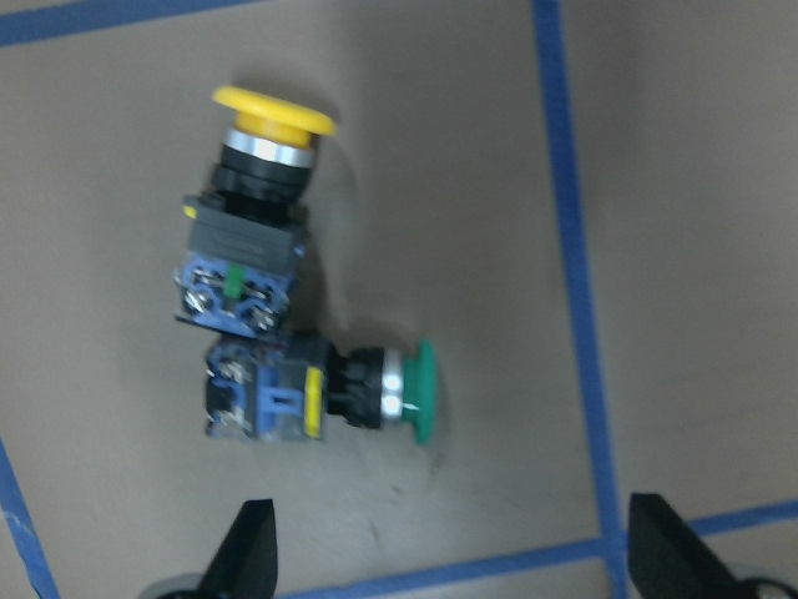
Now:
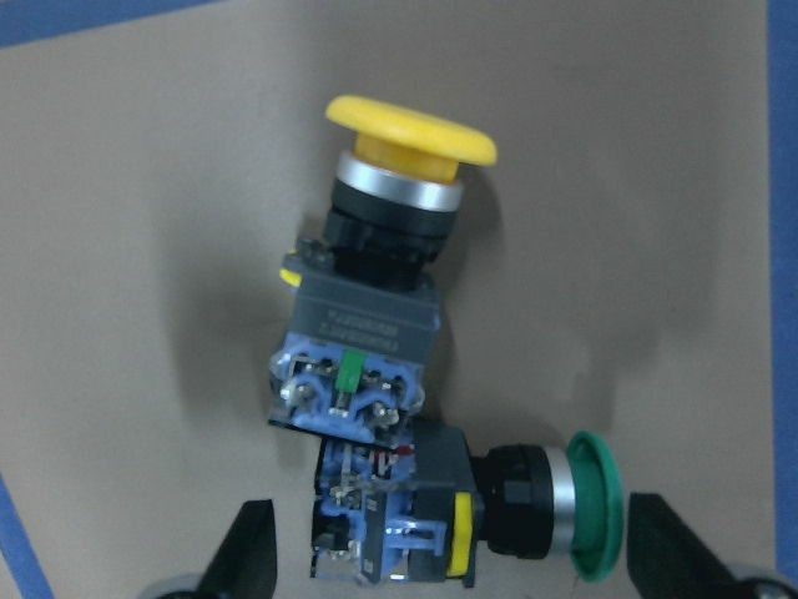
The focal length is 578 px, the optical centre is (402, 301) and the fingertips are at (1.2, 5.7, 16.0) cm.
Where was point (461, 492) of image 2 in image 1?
[311, 367]
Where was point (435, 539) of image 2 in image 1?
[295, 405]
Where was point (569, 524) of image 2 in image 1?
[396, 397]
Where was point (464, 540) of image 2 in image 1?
[314, 403]
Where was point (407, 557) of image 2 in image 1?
[279, 422]
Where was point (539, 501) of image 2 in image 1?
[372, 377]
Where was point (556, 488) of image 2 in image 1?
[387, 370]
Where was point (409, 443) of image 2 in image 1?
[285, 343]
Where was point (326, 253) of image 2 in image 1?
[217, 197]
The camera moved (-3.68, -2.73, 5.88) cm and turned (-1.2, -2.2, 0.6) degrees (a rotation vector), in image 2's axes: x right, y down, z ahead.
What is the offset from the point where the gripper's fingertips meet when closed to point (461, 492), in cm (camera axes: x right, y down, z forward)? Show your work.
Same point in image 1: (311, 367)
Lens distortion: small
Without the rotation = (311, 367) rotated by (1.2, 2.2, -0.6) degrees = (334, 355)
Shift in y = 355 - 492 = -137 px
Pixels from centre = 355 - 301 = 54 px
Depth = (focal length * move down - pixels from centre * move ahead) / shift = (578 * (-2.73) - 54 * 5.88) / (-137) = (-1577.94 - 317.52) / (-137) = -1895.46 / (-137) = 13.8 cm
Right of the camera = (x - centre x) * depth / focal length = (461 - 402) * 13.8 / 578 = 1.4 cm
Down from the camera = (y - centre y) * depth / focal length = (492 - 301) * 13.8 / 578 = 4.6 cm
From the fingertips = (right, down, depth) - fingertips = (1.4, 4.6, 13.8) - (1.2, 5.7, 16.0) = (0.2, -1.1, -2.2) cm
If I closed now, would that point be between the fingertips? maybe
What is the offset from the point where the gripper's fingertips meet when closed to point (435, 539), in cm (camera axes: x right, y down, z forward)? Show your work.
Same point in image 1: (295, 405)
Lens distortion: small
Without the rotation = (295, 405) rotated by (1.2, 2.2, -0.6) degrees = (319, 393)
Shift in y = 393 - 539 = -146 px
Pixels from centre = 393 - 301 = 92 px
Depth = (focal length * move down - pixels from centre * move ahead) / shift = (578 * (-2.73) - 92 * 5.88) / (-146) = (-1577.94 - 540.96) / (-146) = -2118.9 / (-146) = 14.5 cm
Right of the camera = (x - centre x) * depth / focal length = (435 - 402) * 14.5 / 578 = 0.8 cm
Down from the camera = (y - centre y) * depth / focal length = (539 - 301) * 14.5 / 578 = 6.0 cm
From the fingertips = (right, down, depth) - fingertips = (0.8, 6.0, 14.5) - (1.2, 5.7, 16.0) = (-0.4, 0.3, -1.5) cm
If I closed now, would that point be between the fingertips? yes
